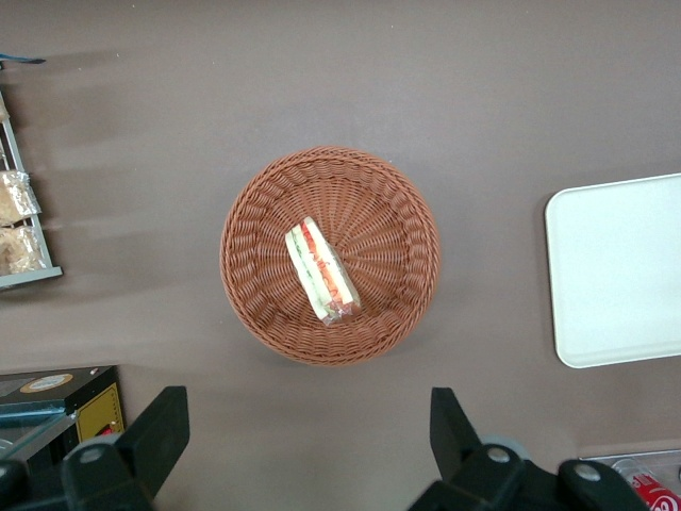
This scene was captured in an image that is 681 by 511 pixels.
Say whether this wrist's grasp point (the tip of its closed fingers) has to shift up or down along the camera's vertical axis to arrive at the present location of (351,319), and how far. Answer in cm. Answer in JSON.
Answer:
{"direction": "down", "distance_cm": 3.3}

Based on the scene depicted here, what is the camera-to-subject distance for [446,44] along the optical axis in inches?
22.22

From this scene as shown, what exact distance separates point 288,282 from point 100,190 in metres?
0.305

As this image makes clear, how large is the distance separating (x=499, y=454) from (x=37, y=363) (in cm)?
74.2

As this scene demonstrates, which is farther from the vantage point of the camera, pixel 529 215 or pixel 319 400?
pixel 319 400

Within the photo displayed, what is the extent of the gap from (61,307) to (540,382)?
2.402 ft

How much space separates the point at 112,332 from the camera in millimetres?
623

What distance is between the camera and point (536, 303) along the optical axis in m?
0.606

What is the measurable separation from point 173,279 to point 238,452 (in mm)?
288

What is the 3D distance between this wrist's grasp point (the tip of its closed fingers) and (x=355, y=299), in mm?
350

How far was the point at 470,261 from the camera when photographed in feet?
1.968

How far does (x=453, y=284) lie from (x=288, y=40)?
41.5 cm

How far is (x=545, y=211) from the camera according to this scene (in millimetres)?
588

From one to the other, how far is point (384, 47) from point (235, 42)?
0.206 meters

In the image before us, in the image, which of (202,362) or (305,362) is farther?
(202,362)

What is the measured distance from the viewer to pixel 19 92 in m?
0.582

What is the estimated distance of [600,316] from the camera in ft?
1.985

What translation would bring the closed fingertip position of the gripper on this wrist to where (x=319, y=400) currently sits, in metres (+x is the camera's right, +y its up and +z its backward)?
(-0.024, -0.161, -0.466)

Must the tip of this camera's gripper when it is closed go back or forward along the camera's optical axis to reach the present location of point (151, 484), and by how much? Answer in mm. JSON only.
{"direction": "back", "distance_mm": 44}

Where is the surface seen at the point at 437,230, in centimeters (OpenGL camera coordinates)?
(13.6, 4.4, -59.5)

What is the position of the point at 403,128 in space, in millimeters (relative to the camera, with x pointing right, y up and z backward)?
(85, 187, -579)

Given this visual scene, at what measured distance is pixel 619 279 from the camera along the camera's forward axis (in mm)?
598

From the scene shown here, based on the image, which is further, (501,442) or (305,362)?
(501,442)

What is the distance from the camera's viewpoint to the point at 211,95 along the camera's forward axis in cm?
57.8

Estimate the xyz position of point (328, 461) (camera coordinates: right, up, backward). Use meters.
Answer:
(-0.024, -0.313, -0.642)
